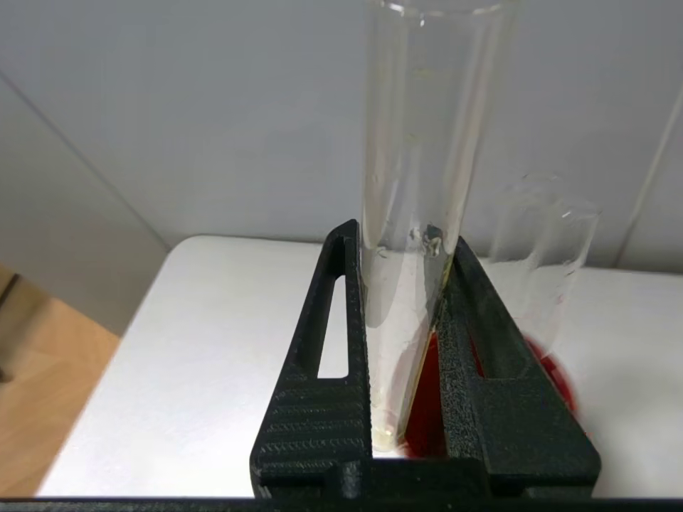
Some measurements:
Estimate the distance between the camera and the point at (74, 448). [mm] Digits only.
357
Which one is more in the foreground, the point at (272, 121) or the point at (75, 118)?
point at (272, 121)
What's the distance to the point at (53, 63) from the camera position, in mm? Digits only.
301
Along the viewing direction, how far away is the point at (220, 92), in mm? Digits only.
287
I'd like to know which is nearer the camera: the point at (233, 419) or the point at (242, 89).
point at (242, 89)
What's the as-the-crow-flies distance from the point at (242, 89) to the point at (272, 121), in mm? Digits only.
28
The point at (74, 448) is how far from the point at (220, 92), in mm? Digits only.
291
